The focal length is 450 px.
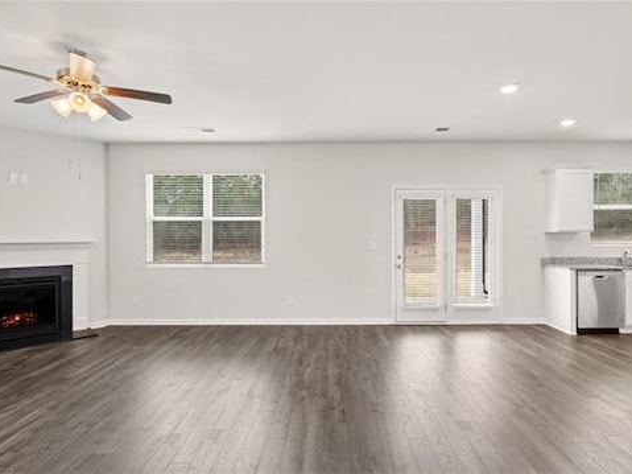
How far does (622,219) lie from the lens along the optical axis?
21.0 feet

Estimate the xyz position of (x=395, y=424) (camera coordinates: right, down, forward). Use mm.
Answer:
(535, 1262, 3022)

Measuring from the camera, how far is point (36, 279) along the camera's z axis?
580 centimetres

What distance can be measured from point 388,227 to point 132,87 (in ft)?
12.6

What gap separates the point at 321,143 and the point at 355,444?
182 inches

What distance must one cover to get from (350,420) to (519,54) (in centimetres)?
290

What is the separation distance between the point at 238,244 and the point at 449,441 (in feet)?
14.9

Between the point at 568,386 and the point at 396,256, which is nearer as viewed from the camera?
the point at 568,386

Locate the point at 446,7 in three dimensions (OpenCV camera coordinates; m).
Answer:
(0.77, -1.35, 2.63)

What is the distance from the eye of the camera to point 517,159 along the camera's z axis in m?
6.47

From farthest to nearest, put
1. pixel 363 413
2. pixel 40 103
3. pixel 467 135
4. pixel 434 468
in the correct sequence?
1. pixel 467 135
2. pixel 40 103
3. pixel 363 413
4. pixel 434 468

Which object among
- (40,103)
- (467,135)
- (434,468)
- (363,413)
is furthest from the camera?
(467,135)

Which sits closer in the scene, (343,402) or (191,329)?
(343,402)

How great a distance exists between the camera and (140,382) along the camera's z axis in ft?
13.3

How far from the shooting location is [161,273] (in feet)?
21.8

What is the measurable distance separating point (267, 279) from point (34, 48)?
13.4ft

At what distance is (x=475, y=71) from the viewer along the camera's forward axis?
3632 mm

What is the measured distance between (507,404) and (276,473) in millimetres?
1883

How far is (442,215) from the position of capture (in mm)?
6513

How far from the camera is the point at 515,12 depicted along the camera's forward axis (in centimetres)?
267

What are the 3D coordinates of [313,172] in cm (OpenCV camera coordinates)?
(-3, -94, 658)

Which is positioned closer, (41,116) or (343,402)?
(343,402)

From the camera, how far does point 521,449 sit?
264 cm
